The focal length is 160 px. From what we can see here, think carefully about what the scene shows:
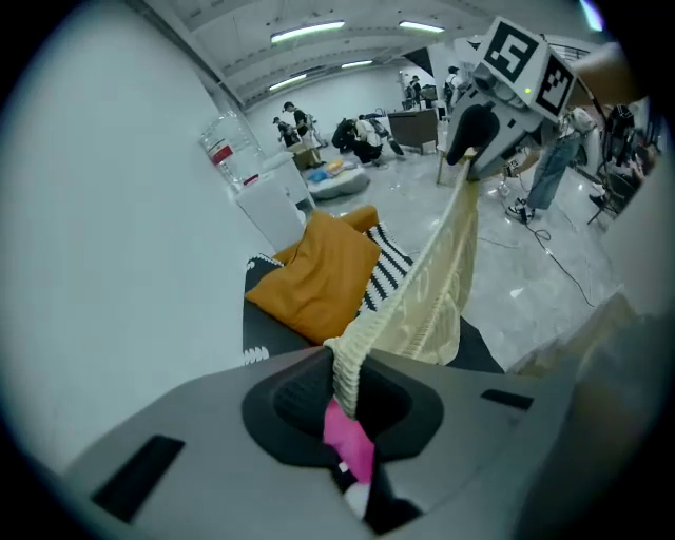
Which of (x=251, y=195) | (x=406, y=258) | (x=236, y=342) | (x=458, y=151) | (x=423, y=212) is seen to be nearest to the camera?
(x=458, y=151)

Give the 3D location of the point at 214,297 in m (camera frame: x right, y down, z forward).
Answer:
(-0.368, 0.089, 0.405)

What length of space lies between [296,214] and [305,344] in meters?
0.853

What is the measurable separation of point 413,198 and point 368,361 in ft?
6.514

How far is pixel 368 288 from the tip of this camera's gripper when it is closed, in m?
0.443

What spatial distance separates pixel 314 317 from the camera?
1.691 feet

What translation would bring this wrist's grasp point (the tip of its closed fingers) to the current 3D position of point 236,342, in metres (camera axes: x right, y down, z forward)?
(-0.305, 0.165, 0.291)

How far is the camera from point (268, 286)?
0.529m

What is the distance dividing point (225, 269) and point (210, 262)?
68 mm

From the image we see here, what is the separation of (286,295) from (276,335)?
13.7 centimetres

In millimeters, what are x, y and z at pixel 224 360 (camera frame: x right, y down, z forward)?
(-293, 237, 327)

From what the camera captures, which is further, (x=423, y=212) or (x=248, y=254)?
(x=423, y=212)

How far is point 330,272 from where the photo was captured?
579 millimetres

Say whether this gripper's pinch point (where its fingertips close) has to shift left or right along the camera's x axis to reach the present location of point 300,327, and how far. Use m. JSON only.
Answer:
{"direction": "left", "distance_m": 0.132}

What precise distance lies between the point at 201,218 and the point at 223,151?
1.711 feet

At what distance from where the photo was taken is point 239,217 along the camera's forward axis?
2.658 ft

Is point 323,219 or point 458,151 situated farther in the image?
point 323,219

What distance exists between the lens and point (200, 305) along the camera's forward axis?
34.2cm

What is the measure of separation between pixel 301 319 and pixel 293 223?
0.765 meters

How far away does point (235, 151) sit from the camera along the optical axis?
2.327 feet

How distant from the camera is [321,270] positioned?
0.576 m

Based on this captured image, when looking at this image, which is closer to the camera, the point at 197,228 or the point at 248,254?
the point at 197,228

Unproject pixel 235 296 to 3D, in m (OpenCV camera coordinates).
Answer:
(-0.359, 0.101, 0.503)

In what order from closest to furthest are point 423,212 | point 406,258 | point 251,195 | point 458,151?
point 458,151
point 406,258
point 251,195
point 423,212

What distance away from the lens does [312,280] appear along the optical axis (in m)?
0.555

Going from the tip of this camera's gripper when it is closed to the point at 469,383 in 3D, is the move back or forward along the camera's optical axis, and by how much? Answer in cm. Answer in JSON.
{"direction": "back", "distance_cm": 6.5}

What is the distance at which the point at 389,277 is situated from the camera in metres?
0.539
